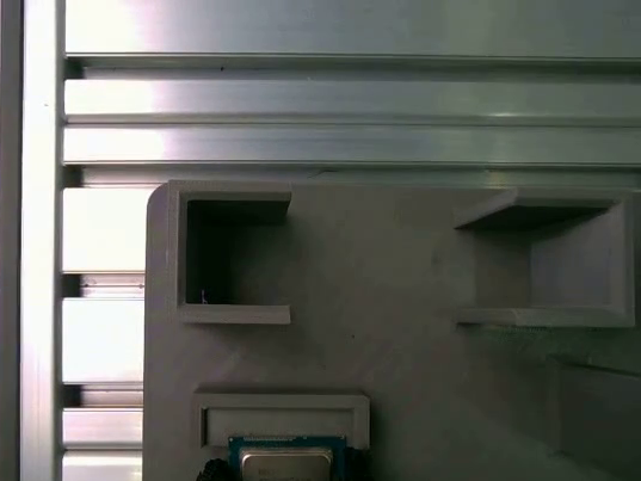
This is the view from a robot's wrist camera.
### If you kept only the pixel columns with index above width / 2, would the grey plastic block @ (552, 250) still be visible?
Yes

### Imagine looking back at the camera from the far side of the scene. Would the grey fixture block @ (215, 214) be on your right or left compared to the grey plastic block @ (552, 250)?
Right

